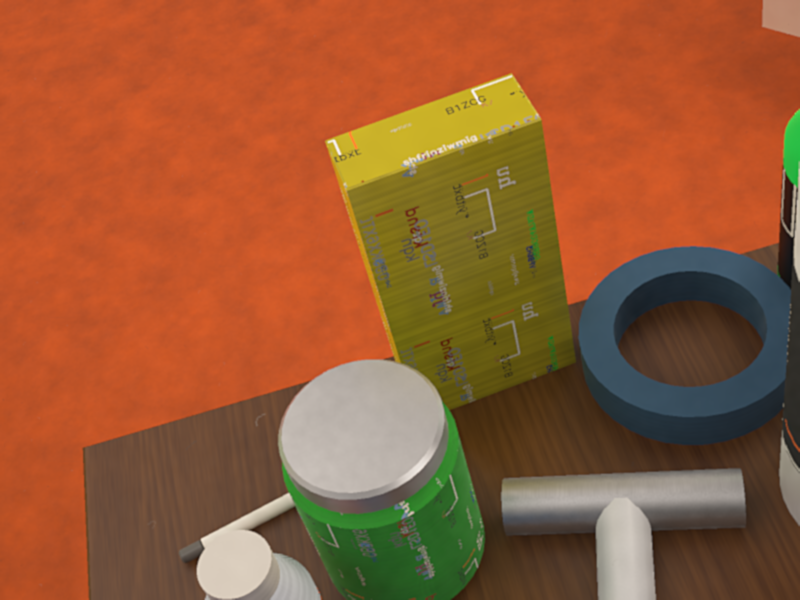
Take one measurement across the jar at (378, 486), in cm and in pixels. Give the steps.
True size ≈ 7.5 cm
Edges: (297, 509), (465, 462)
Size in the image = sqrt((465 - 297)^2 + (509 - 462)^2) = 174 px
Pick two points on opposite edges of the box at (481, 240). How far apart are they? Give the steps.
True size ≈ 9.1 cm
Edges: (369, 277), (555, 217)
Size in the image = sqrt((555 - 369)^2 + (277 - 217)^2) = 195 px
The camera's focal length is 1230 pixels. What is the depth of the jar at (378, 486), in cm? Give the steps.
Depth = focal length * true size / size in the image = 1230 * 7.5 / 174 = 53.0 cm
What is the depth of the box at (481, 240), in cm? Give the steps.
Depth = focal length * true size / size in the image = 1230 * 9.1 / 195 = 57.4 cm
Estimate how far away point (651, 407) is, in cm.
59.4
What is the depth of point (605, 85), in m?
1.813
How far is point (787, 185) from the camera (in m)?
0.589
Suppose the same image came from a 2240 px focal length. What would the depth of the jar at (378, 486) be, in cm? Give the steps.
Depth = focal length * true size / size in the image = 2240 * 7.5 / 174 = 96.6 cm
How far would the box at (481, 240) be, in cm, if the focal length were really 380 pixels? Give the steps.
Depth = focal length * true size / size in the image = 380 * 9.1 / 195 = 17.7 cm
